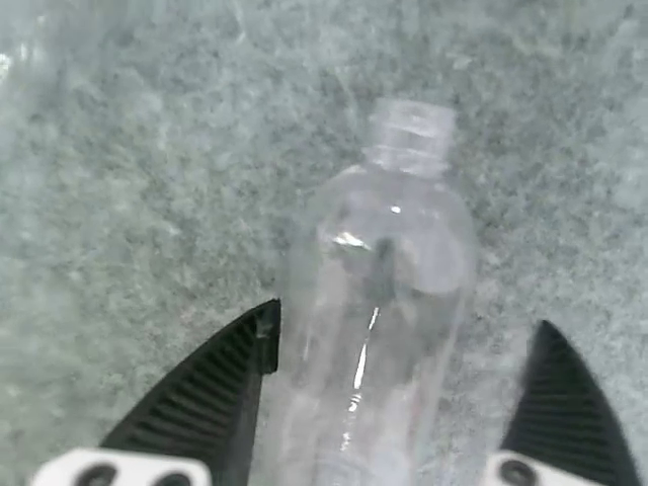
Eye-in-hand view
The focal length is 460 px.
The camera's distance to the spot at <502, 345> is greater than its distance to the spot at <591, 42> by 1.0 inches.
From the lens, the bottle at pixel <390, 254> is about 5.2 inches away.
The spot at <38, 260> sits 4.9 inches from the camera.
